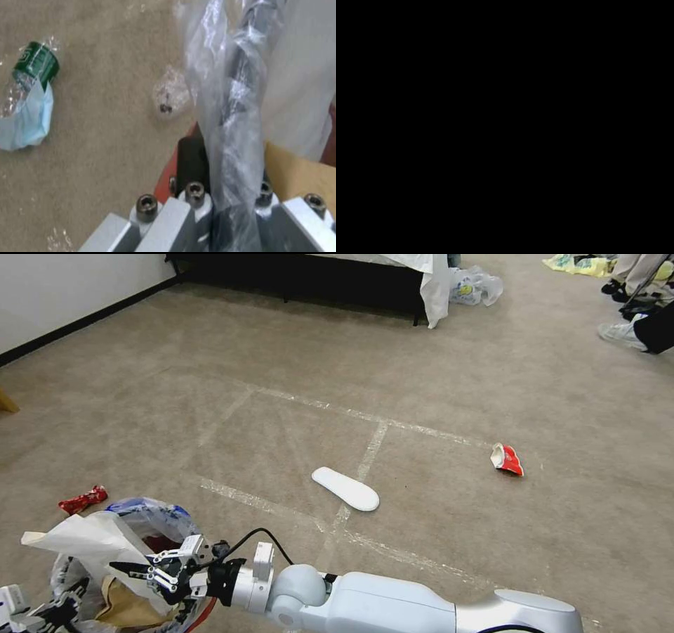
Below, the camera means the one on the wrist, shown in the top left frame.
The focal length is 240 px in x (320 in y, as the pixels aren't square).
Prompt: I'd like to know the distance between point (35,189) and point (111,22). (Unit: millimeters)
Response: It comes to 340 mm.

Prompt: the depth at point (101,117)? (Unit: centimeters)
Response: 51.3 cm from the camera.

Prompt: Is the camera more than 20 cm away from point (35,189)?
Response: Yes

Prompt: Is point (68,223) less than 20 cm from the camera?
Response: No

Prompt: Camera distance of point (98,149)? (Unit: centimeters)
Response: Looks like 48.7 cm.

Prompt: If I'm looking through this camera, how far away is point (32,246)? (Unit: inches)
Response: Estimated at 15.9 in.

